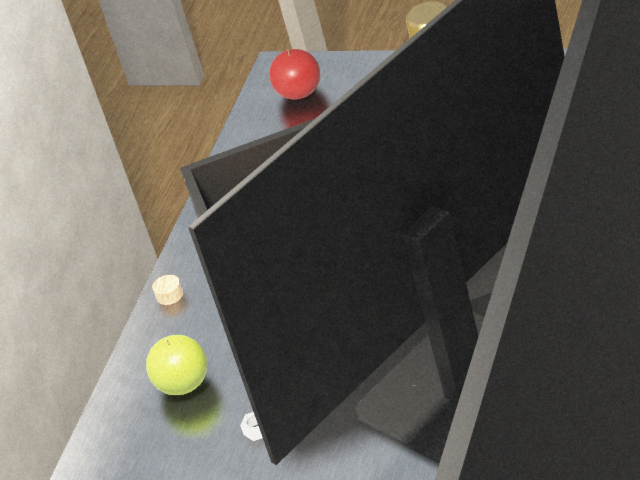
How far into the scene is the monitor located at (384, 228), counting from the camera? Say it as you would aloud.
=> Seven feet
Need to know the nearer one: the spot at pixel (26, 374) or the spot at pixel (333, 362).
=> The spot at pixel (333, 362)
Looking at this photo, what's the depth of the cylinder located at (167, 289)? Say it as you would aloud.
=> Eight feet
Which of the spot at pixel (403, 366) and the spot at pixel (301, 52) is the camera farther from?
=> The spot at pixel (301, 52)
